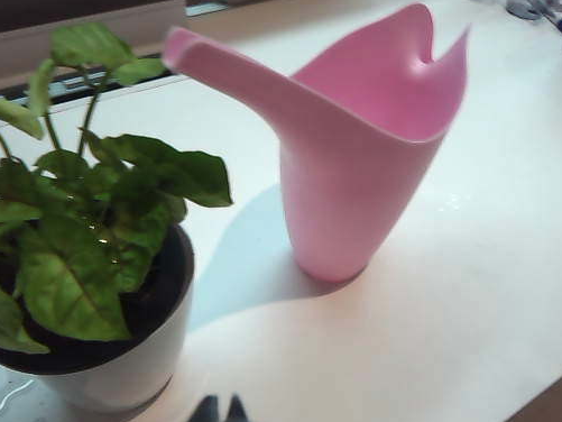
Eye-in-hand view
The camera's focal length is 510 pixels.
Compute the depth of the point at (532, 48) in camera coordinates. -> 84.7 centimeters
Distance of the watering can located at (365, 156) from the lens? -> 31.8 centimeters
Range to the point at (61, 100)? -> 65.7 centimeters
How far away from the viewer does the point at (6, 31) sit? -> 65.6 centimeters
